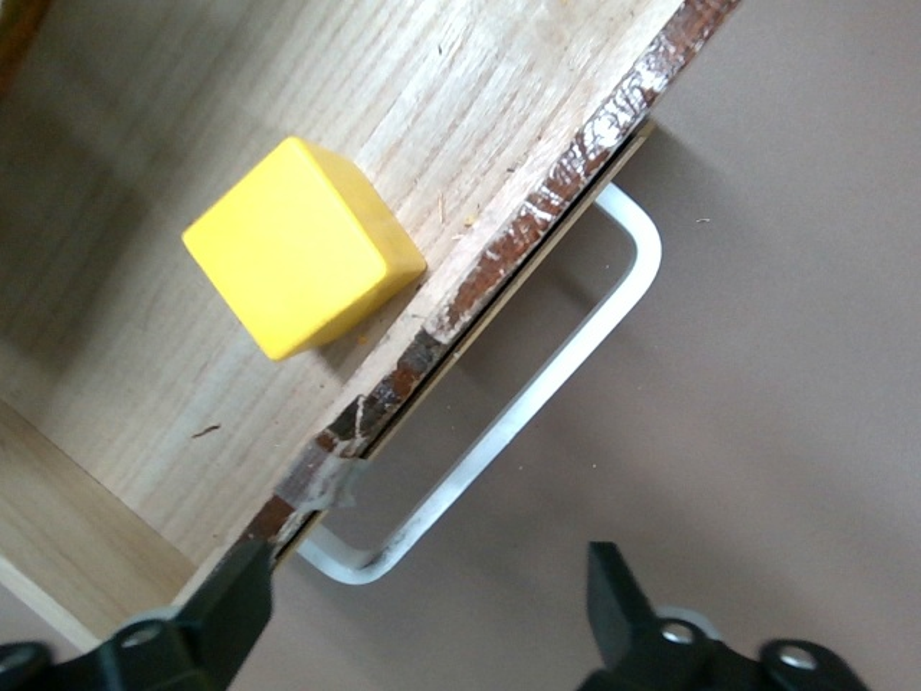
(1) Must the end effector translate rightward to align with the white handle at pixel (560, 369)?
Solution: yes
(2) Seen from my wrist camera, is the white handle at pixel (560, 369) above or below my line, and how far?
Solution: up 5.4 cm
(3) How far forward must the end effector still travel before its fingertips come level with the white handle at pixel (560, 369)?
Solution: 3.1 cm
